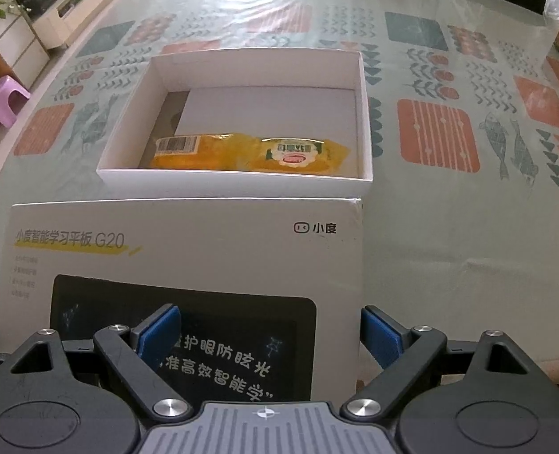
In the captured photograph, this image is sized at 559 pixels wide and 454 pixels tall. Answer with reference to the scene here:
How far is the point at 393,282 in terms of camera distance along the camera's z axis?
284mm

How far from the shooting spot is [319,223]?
0.14 meters

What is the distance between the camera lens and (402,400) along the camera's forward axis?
0.199 ft

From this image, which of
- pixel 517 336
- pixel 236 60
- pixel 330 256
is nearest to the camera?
pixel 330 256

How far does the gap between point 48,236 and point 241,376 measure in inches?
5.39

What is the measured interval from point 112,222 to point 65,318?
0.196 feet

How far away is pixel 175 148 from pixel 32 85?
244.6 centimetres

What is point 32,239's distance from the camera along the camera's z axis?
0.16 m

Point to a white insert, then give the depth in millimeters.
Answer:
(269, 111), 364 millimeters

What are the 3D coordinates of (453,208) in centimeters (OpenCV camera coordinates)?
(18.2, -2.0, 30.9)

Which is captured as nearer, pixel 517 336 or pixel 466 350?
pixel 466 350

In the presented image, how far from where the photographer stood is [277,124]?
35.6cm

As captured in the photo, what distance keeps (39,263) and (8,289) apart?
37 millimetres

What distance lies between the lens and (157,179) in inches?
10.93

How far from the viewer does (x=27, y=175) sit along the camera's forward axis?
0.37 meters

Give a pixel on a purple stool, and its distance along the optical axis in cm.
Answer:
(4, 99), 147.7 cm

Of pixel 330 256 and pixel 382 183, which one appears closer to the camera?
pixel 330 256

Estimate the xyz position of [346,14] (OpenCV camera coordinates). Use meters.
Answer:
(0.116, -0.358, 0.465)

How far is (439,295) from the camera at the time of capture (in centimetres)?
27.5

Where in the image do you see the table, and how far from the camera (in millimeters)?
(463, 231), 298 millimeters
